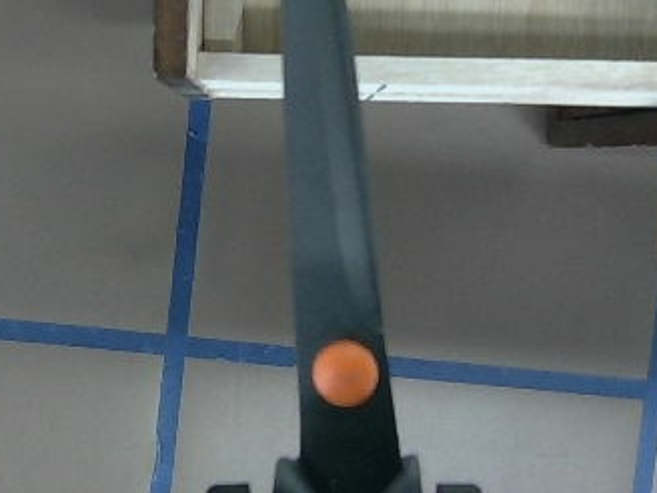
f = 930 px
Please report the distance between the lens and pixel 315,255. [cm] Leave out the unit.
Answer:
14.3
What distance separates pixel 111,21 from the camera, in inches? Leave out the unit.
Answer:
16.6
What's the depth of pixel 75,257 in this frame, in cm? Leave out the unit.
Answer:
42.9
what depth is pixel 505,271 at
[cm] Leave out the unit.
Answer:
46.0
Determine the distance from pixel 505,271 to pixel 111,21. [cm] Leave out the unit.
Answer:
22.4
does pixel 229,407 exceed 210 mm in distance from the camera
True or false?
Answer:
True.
